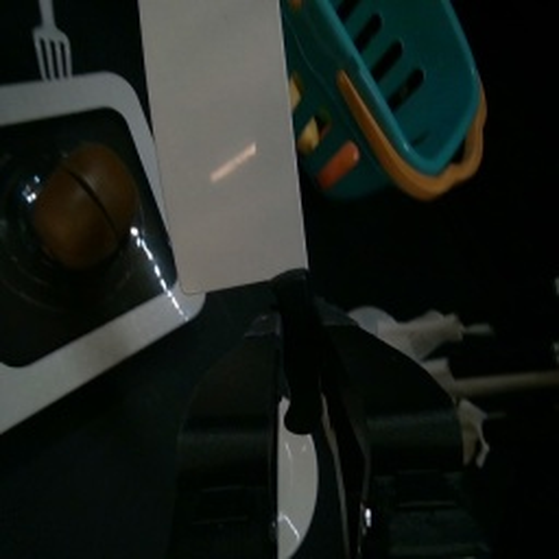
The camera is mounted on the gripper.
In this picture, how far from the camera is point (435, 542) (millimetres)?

Around 63 millimetres.

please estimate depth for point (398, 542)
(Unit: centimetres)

I'd estimate 6.3 centimetres.

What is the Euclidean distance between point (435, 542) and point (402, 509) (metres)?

Straight line: 0.007 metres.

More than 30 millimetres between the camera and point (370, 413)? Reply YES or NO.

YES

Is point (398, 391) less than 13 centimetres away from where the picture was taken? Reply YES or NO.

YES

